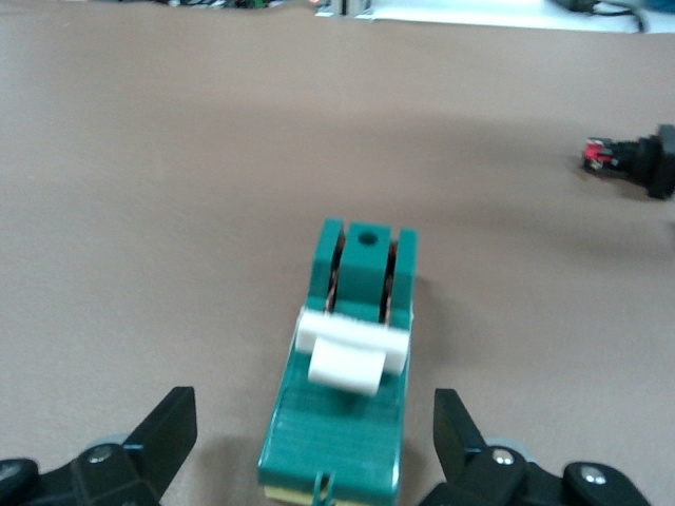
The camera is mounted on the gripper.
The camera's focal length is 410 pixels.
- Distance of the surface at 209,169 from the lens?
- about 292 millimetres
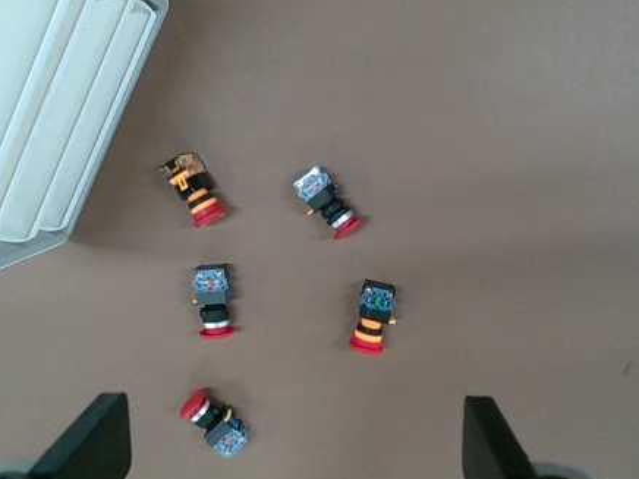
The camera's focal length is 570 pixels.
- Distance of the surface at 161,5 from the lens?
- about 565 millimetres
